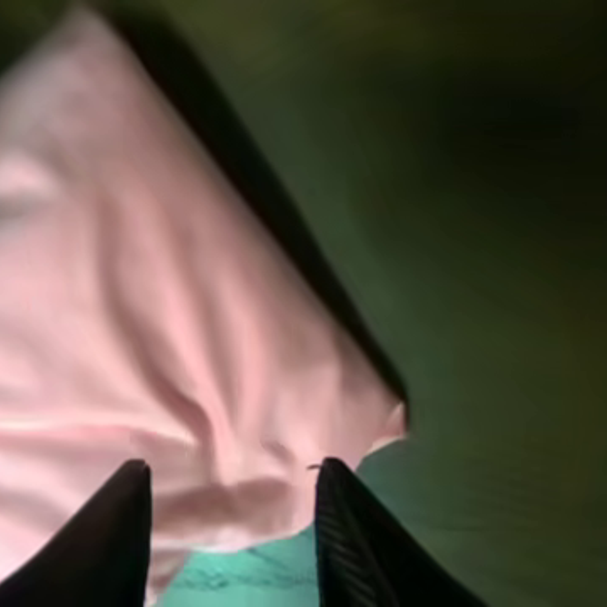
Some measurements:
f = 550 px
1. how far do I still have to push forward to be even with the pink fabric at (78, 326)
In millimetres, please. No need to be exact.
79 millimeters.
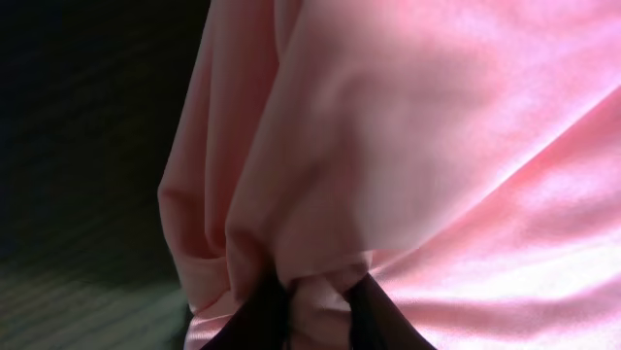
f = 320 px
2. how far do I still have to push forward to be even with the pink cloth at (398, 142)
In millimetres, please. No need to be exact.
10 millimeters.
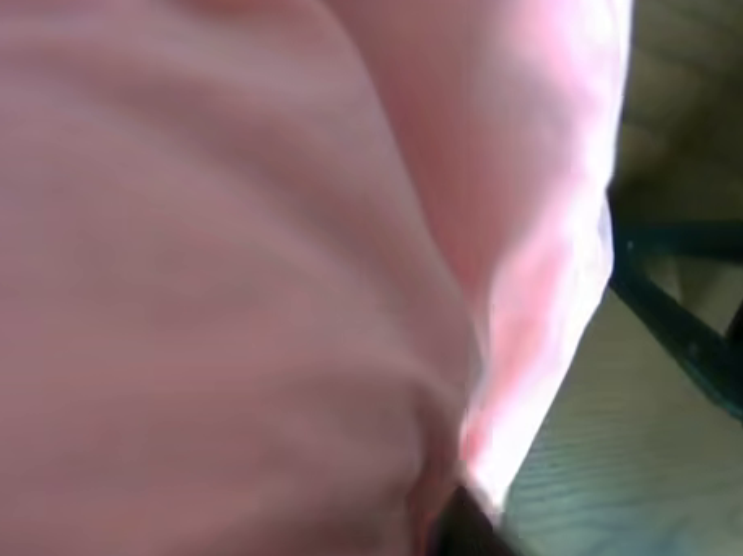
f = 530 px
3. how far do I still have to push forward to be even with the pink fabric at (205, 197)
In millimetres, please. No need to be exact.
55 millimeters.
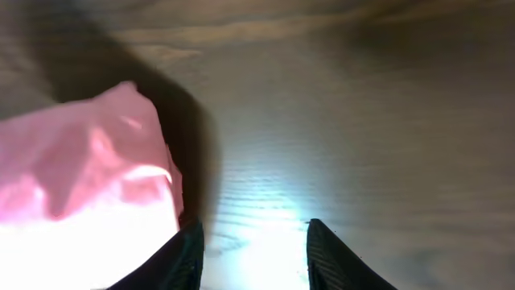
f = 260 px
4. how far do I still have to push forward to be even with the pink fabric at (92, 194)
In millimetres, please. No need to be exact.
79 millimeters.
